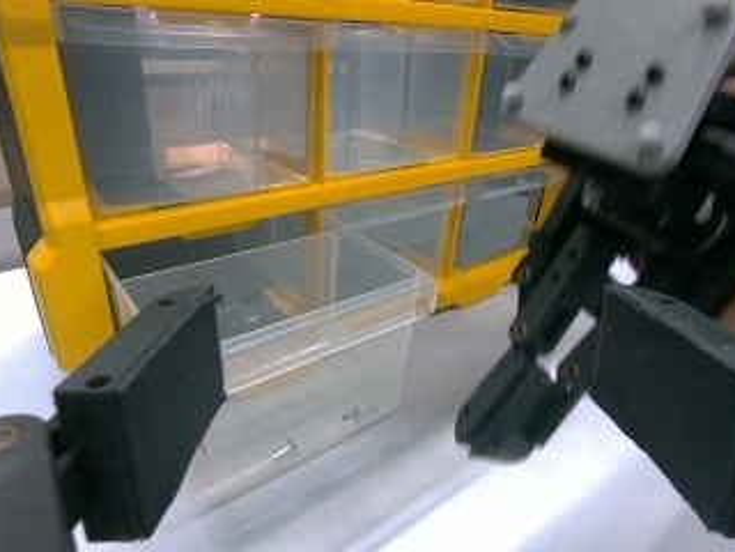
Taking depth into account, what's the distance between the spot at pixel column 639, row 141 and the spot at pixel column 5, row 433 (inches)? 5.6
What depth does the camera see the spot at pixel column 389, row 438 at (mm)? 277
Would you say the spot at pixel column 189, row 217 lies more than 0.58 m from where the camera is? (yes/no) no
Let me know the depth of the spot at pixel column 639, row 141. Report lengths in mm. 126
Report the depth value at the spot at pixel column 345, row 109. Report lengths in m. 0.280
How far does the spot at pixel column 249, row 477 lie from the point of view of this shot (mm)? 229
